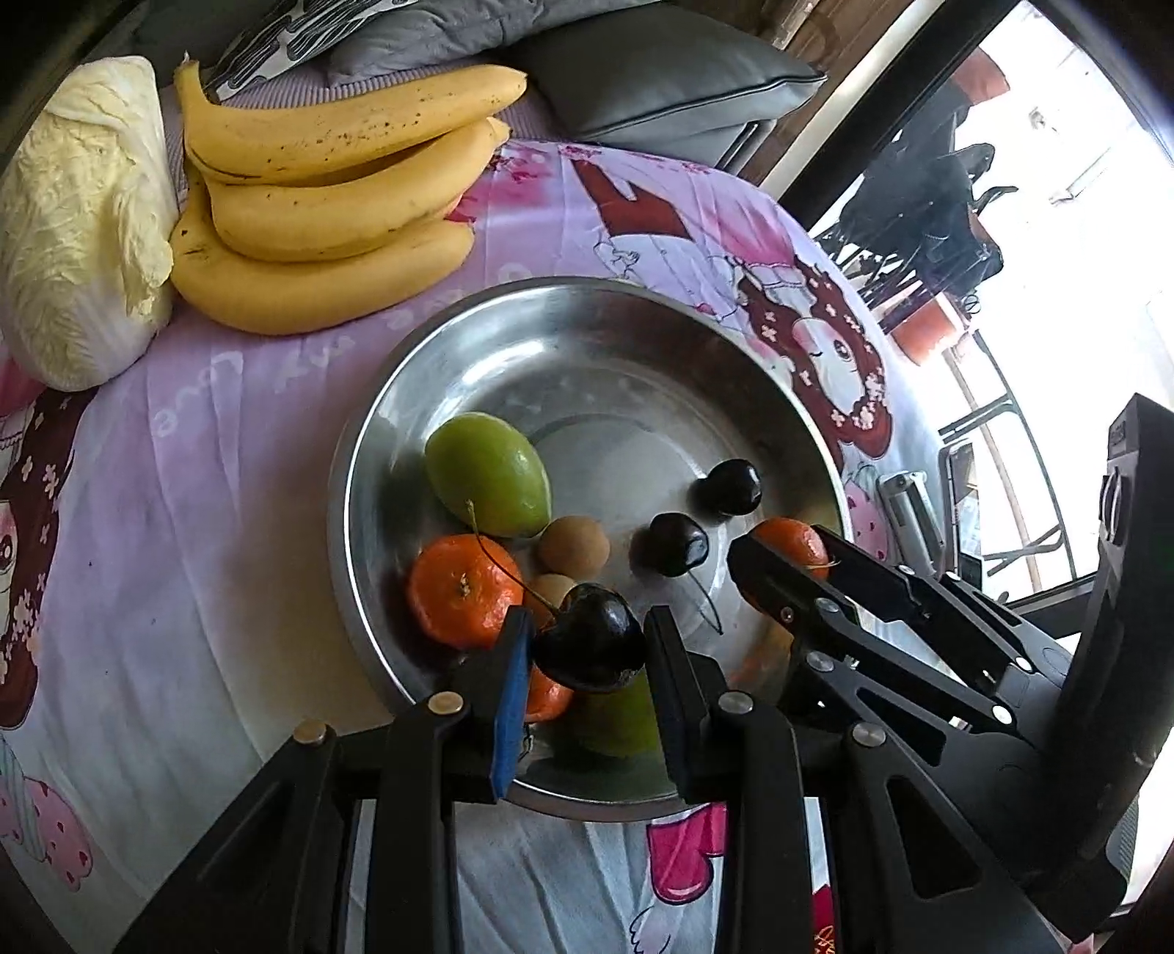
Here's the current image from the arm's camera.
To fit around the green fruit @ 478,459, the fingers should spread 38 millimetres.
The physical length of the green fruit @ 478,459 comes to roughly 55 millimetres.
Of the steel bowl @ 629,392 and the green fruit @ 478,459, the more remote from the camera is the steel bowl.
